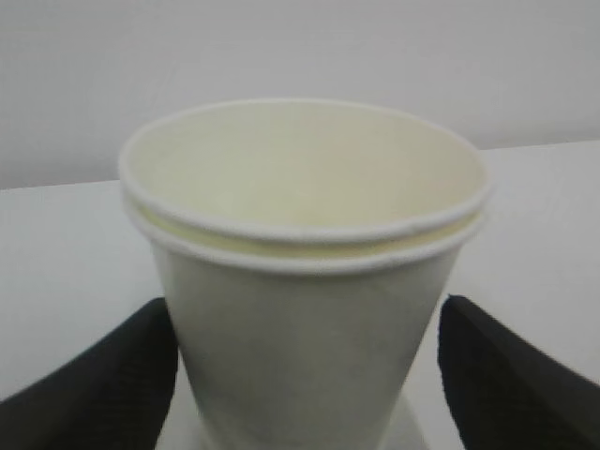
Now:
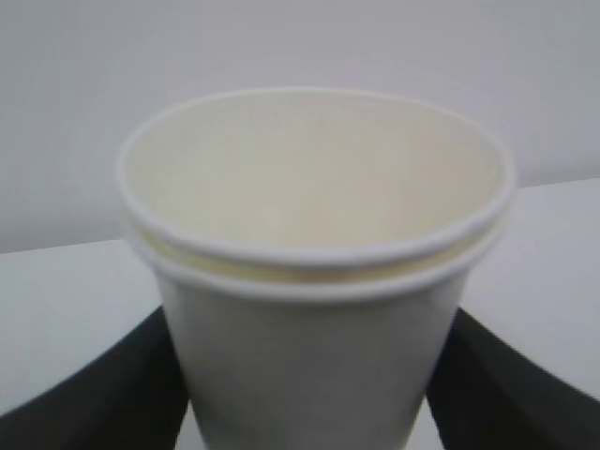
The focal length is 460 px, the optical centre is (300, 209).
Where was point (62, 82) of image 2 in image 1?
[95, 26]
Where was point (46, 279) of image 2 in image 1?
[82, 211]
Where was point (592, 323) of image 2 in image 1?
[591, 266]
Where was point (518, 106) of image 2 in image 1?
[536, 65]
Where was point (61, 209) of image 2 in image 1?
[92, 150]
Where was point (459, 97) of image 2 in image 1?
[478, 54]
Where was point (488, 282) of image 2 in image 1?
[495, 228]
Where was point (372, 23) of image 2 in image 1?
out of view
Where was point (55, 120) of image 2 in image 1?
[89, 63]
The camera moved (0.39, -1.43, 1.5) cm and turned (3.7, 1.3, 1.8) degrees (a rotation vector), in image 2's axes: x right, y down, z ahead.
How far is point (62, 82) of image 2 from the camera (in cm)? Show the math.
Match in image 1: (95, 26)
Lens distortion: small
Without the rotation = (95, 26) rotated by (-3.7, -1.3, -1.8) degrees = (82, 64)
Disparity in x = 82 - 62 = 20 px
Pixels from centre = 82 - 300 = -218 px
Depth = (focal length * move right - pixels from centre * move ahead) / disparity = (460 * 0.39 - (-218) * 1.5) / 20 = (179.4 - (-327)) / 20 = 506.4 / 20 = 25.3 cm
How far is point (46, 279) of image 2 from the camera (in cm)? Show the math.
Match in image 1: (82, 211)
Lens distortion: small
Without the rotation = (82, 211) rotated by (-3.7, -1.3, -1.8) degrees = (69, 248)
Disparity in y = 248 - 279 = -31 px
Pixels from centre = 248 - 209 = 39 px
Depth = (focal length * move down - pixels from centre * move ahead) / disparity = (460 * (-1.43) - 39 * 1.5) / (-31) = (-657.8 - 58.5) / (-31) = -716.3 / (-31) = 23.1 cm
